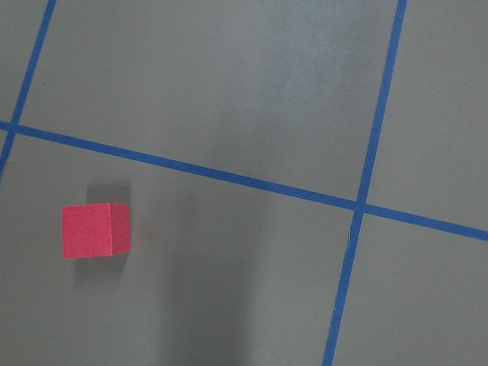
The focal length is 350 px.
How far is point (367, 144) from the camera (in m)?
0.384
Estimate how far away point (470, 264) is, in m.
0.367
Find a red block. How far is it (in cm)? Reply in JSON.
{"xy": [95, 229], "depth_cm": 33.9}
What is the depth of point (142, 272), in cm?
38.3
